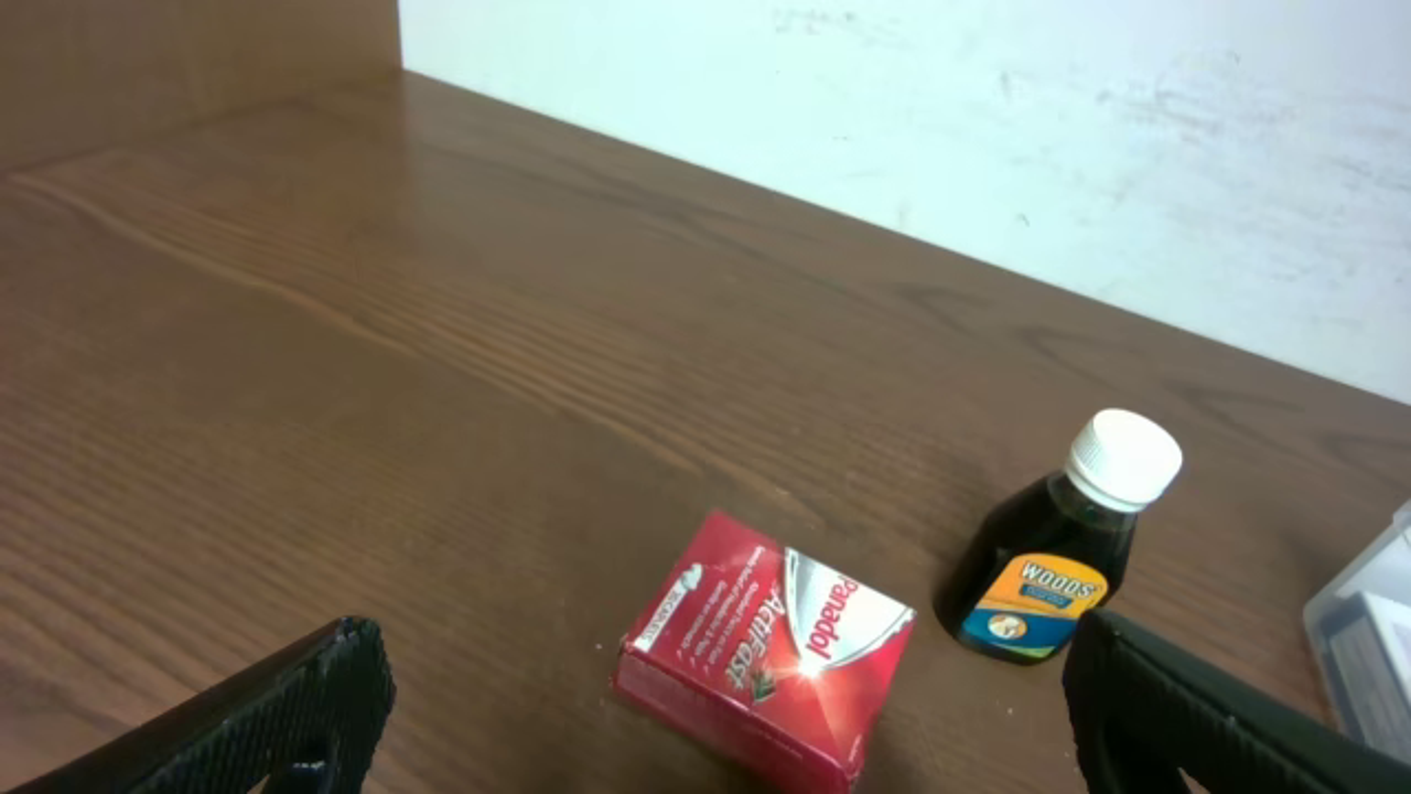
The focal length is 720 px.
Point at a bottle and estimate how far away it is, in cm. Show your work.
Pixel: (1041, 570)
Endpoints: (1017, 494), (1116, 588)
Span in the image = sqrt((1116 - 1017)**2 + (588 - 494)**2) = 137 px
True span ~ 4.7 cm
Distance from the camera = focal length * true span / span in the image = 720 * 4.7 / 137 = 24.7 cm
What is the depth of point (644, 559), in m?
0.30
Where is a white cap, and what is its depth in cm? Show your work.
Pixel: (1125, 459)
Endpoints: (1095, 501), (1149, 421)
Span in the image = sqrt((1149 - 1095)**2 + (501 - 421)**2) = 97 px
True span ~ 3.3 cm
Distance from the camera = focal length * true span / span in the image = 720 * 3.3 / 97 = 24.5 cm
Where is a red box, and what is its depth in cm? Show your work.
Pixel: (761, 647)
Endpoints: (654, 600), (876, 713)
Span in the image = sqrt((876 - 654)**2 + (713 - 600)**2) = 249 px
True span ~ 8.2 cm
Distance from the camera = focal length * true span / span in the image = 720 * 8.2 / 249 = 23.7 cm
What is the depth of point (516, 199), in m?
0.53
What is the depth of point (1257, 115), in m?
0.47
